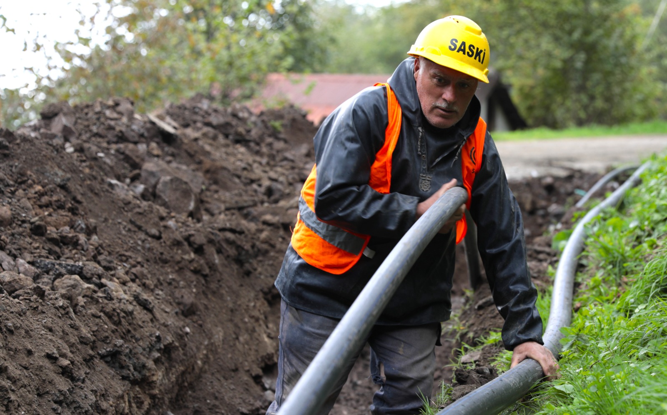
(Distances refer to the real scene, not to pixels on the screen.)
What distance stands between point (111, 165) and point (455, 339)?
130 inches

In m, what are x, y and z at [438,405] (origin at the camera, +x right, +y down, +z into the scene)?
(0.50, 0.94, 2.79)

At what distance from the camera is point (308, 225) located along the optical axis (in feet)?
9.05

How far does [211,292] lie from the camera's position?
4699mm

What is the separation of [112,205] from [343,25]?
81.9ft

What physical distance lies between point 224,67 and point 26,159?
7.72 m

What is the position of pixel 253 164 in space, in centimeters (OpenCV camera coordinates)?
(-94, -50, 692)

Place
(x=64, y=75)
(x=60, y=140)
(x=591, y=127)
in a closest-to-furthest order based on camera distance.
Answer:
(x=60, y=140)
(x=64, y=75)
(x=591, y=127)

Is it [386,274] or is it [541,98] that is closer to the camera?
[386,274]

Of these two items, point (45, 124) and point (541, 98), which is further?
point (541, 98)

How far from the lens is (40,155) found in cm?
457

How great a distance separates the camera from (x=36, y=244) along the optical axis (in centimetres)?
372

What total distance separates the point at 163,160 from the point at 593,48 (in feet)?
78.5

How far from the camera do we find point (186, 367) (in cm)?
392

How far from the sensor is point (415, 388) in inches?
113

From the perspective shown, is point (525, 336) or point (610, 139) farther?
point (610, 139)

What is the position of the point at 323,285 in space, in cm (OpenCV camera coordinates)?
(-5, 37, 277)

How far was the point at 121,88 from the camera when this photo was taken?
1034cm

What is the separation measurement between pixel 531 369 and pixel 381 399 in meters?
0.77

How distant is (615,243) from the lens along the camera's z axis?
4262 mm

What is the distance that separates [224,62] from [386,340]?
9.77 m

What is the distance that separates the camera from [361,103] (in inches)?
102

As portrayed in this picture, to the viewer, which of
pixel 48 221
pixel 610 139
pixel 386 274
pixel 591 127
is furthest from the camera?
pixel 591 127
